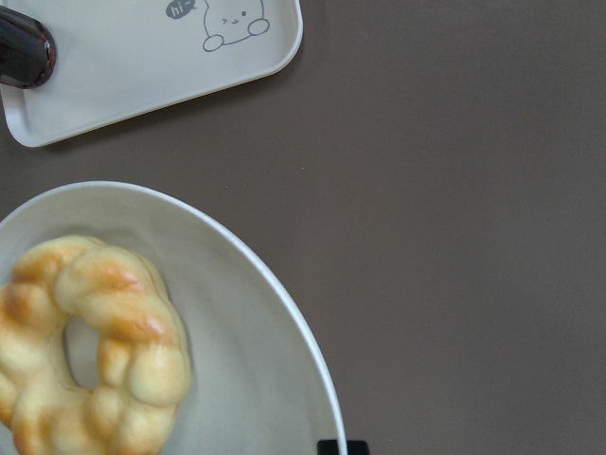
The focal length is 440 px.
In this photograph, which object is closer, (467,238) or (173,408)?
(173,408)

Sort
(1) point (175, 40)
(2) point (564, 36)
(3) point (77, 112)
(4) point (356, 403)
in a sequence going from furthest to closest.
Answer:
(3) point (77, 112) > (1) point (175, 40) > (4) point (356, 403) > (2) point (564, 36)

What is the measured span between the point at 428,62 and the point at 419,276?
15.2cm

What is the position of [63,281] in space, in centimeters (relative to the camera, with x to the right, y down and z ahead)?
(-9.9, 2.3, 18.1)

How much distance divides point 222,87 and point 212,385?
241 mm

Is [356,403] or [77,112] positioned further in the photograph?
[77,112]

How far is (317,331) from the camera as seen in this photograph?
346 mm

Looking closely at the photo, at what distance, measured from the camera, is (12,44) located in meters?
0.368

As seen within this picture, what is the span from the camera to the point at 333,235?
33.7cm

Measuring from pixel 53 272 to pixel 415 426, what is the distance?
26.9cm

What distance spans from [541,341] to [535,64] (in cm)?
18.5

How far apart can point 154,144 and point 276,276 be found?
0.520 ft

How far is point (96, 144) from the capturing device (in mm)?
403

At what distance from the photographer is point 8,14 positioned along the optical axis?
1.203ft

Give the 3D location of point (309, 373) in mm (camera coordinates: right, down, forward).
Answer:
(2, 55, 163)

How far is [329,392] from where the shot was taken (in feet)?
0.517

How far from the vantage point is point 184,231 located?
0.179 meters

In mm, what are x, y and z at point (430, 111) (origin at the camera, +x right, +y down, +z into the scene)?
(89, -81, 309)

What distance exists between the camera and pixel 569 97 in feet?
0.925

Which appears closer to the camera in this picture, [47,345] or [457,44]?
[47,345]

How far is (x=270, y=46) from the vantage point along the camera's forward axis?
1.122 ft

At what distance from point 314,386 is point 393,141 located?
0.207 m

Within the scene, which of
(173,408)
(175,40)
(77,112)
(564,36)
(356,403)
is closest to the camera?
(173,408)
